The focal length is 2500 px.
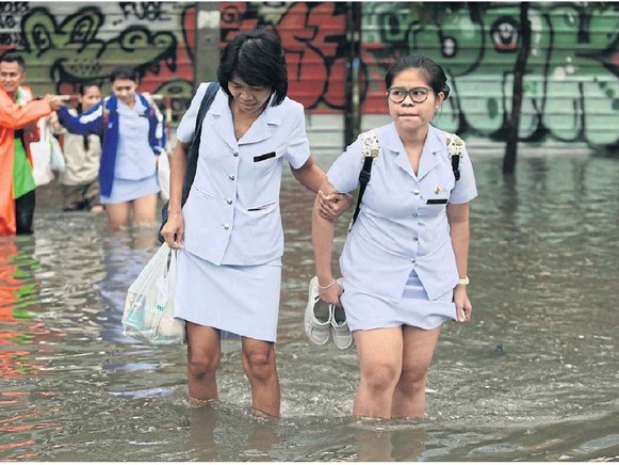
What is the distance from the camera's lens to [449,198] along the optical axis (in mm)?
10262

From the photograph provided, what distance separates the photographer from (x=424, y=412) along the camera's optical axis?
35.6 ft

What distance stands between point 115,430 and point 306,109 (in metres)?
24.5

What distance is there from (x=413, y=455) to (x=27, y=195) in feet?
35.6

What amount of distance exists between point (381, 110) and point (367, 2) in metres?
1.52

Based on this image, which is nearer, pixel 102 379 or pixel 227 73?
pixel 227 73

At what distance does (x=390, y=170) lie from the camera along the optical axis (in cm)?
1002

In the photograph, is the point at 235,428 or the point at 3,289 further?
the point at 3,289

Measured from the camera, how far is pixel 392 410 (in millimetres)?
10607

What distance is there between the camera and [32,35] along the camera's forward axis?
34736mm

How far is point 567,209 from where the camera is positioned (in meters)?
24.2

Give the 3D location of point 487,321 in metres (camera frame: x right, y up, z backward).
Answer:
(1.08, -0.54, -15.19)

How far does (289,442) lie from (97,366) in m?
2.76

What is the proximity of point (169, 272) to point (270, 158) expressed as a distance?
705 mm

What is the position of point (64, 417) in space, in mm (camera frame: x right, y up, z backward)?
(-1078, -813, -10993)

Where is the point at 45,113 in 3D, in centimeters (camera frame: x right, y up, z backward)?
(-205, 92, -1935)

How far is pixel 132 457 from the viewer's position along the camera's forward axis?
9899 mm

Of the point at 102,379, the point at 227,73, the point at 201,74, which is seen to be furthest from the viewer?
the point at 201,74

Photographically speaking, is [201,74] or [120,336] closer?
[120,336]

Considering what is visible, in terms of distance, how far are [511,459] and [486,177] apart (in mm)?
19426

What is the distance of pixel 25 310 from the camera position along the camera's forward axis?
1534 cm

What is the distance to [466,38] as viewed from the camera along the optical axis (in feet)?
116

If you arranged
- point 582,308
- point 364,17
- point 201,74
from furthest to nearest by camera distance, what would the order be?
point 364,17 → point 201,74 → point 582,308
